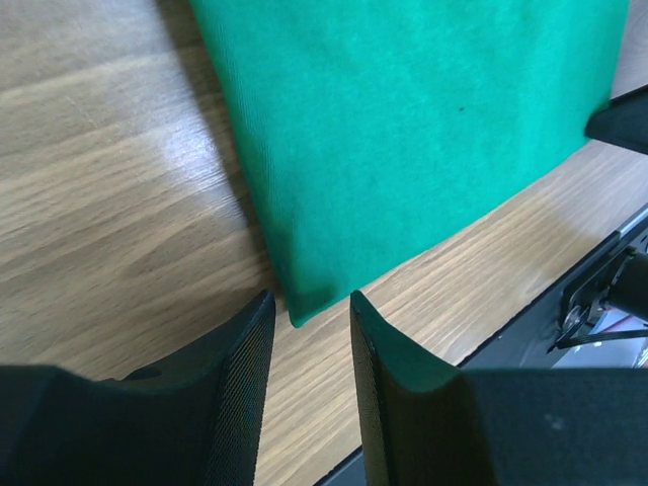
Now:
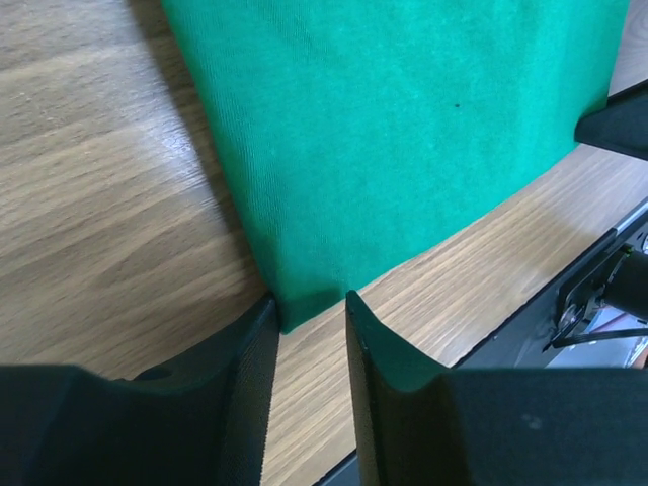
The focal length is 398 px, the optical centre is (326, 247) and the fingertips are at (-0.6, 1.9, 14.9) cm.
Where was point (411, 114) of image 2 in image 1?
[419, 117]
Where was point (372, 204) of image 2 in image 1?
[381, 201]
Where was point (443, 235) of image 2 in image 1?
[449, 233]
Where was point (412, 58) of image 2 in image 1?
[420, 65]
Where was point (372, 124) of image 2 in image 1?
[382, 126]
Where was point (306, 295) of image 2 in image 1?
[318, 288]
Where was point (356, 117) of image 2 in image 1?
[368, 120]
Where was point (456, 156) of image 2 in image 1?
[460, 157]
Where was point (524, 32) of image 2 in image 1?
[525, 40]
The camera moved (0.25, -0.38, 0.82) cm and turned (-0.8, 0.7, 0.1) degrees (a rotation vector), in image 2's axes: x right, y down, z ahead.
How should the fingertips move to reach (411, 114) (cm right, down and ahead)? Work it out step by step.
Match in image 1: (419, 117)
Lens distortion: small
Without the rotation = (419, 117) rotated by (0.8, -0.7, -0.1) degrees = (414, 111)
Shift in x = 414 − 411 = 3 px, too small to triangulate
Depth by eye ≈ 14.5 cm
Right of the camera = (x − centre x) × depth / focal length = (411 − 326) × 14.5 / 398 = 3.1 cm
Down from the camera = (y − centre y) × depth / focal length = (114 − 247) × 14.5 / 398 = -4.8 cm
Offset = (right, down, depth) − fingertips = (3.1, -4.8, 14.5) − (-0.6, 1.9, 14.9) = (3.7, -6.7, -0.4) cm
Between the fingers? no
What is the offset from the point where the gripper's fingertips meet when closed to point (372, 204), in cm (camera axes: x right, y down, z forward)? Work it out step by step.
Match in image 1: (381, 201)
Lens distortion: small
Without the rotation = (381, 201) rotated by (0.8, -0.7, -0.1) degrees = (376, 195)
Shift in y = 195 − 204 = -9 px, too small to triangulate
Depth by eye ≈ 15.1 cm
Right of the camera = (x − centre x) × depth / focal length = (372 − 326) × 15.1 / 398 = 1.7 cm
Down from the camera = (y − centre y) × depth / focal length = (204 − 247) × 15.1 / 398 = -1.6 cm
Offset = (right, down, depth) − fingertips = (1.7, -1.6, 15.1) − (-0.6, 1.9, 14.9) = (2.3, -3.5, 0.2) cm
Between the fingers? no
